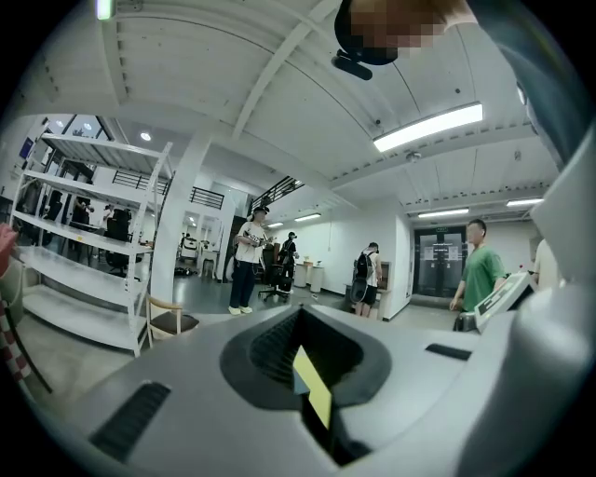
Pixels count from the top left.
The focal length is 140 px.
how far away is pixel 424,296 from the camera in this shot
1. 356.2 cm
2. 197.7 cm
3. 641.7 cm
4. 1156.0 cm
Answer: 1. 356.2 cm
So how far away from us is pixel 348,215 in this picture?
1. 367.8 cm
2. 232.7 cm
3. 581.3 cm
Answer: 1. 367.8 cm
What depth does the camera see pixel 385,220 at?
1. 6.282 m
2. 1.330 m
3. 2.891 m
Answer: 3. 2.891 m
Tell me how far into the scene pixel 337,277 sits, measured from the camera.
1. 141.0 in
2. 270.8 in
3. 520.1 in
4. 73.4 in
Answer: 1. 141.0 in
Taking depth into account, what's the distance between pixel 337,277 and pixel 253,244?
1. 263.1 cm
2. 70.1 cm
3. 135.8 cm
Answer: 1. 263.1 cm
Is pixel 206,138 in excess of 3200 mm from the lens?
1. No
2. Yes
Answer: 1. No
